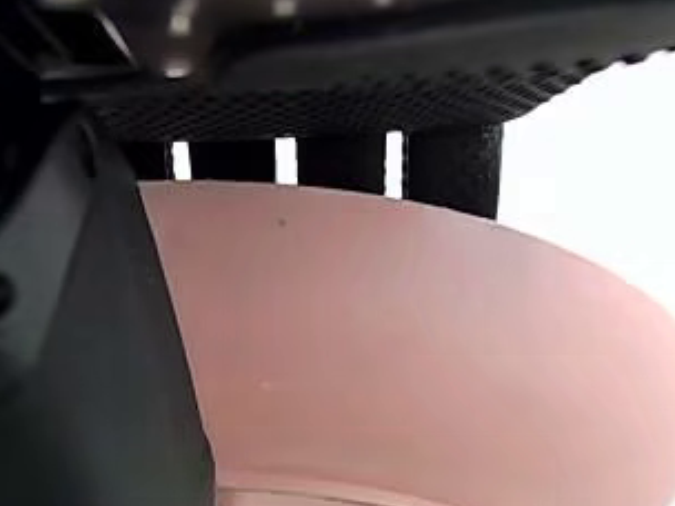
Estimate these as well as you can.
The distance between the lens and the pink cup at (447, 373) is 9.4 centimeters.
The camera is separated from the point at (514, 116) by 9.0 centimeters.
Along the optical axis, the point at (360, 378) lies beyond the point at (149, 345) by 2.8 centimeters.
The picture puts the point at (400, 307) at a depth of 9.2 centimeters.
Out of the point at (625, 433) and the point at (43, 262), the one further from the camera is the point at (625, 433).
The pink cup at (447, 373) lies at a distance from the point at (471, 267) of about 1.5 centimeters.
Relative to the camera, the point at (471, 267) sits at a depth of 9.4 centimeters.
